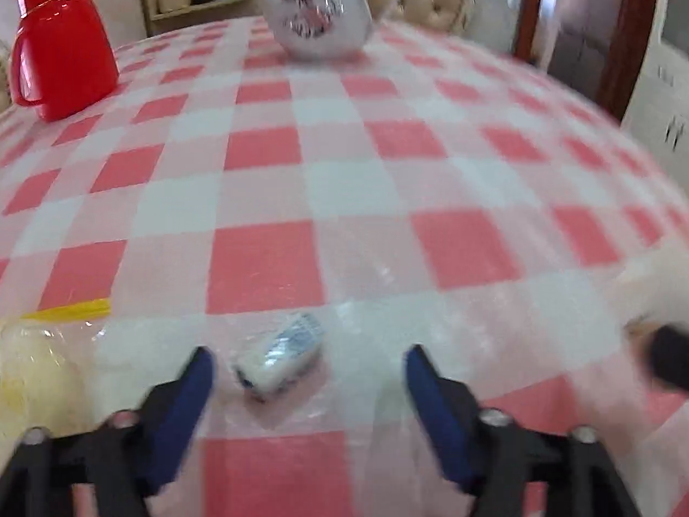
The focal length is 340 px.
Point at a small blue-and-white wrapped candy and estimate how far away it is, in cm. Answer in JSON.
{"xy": [279, 359], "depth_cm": 11.3}
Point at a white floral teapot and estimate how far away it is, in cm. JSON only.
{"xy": [318, 15], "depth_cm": 30.6}
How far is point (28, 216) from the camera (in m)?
0.202
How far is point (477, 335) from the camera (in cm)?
13.8
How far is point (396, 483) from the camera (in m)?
0.101
